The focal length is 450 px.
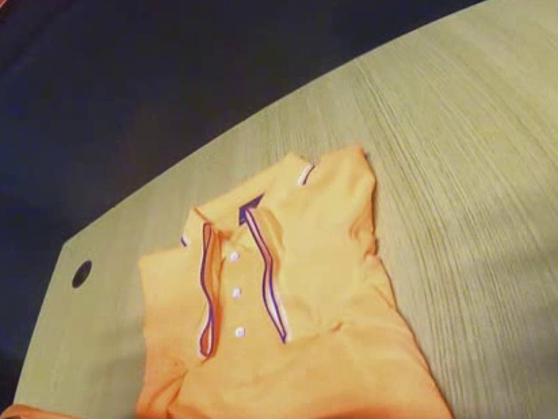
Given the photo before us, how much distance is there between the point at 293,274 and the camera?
331mm

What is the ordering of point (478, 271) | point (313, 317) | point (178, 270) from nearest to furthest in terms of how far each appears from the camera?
1. point (478, 271)
2. point (313, 317)
3. point (178, 270)

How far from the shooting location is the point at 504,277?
0.783ft

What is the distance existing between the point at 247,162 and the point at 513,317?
0.385 m

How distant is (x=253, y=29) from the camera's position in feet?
1.615

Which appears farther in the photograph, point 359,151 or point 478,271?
point 359,151

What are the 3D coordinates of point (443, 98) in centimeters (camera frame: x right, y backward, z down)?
(16.0, -39.2, -12.6)

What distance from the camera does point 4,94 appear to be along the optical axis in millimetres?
502

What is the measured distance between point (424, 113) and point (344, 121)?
0.098 m

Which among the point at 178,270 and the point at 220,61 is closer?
the point at 178,270

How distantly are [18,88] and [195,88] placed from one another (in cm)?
24.7

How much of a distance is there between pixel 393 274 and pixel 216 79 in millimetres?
389

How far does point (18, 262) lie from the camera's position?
2.486ft

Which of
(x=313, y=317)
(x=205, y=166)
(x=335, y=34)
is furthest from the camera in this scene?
(x=205, y=166)

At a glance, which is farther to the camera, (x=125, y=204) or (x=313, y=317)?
(x=125, y=204)

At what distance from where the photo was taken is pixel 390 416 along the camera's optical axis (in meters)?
0.210

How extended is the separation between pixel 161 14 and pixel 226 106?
0.177 metres

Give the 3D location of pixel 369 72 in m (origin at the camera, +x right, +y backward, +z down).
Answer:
(0.112, -0.503, -0.191)

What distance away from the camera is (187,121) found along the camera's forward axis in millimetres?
600

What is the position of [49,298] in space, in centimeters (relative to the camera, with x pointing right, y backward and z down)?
(-39.1, -65.4, 16.4)

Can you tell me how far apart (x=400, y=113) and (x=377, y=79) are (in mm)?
92

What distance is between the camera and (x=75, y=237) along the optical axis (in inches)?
29.89

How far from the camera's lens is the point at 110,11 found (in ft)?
1.444
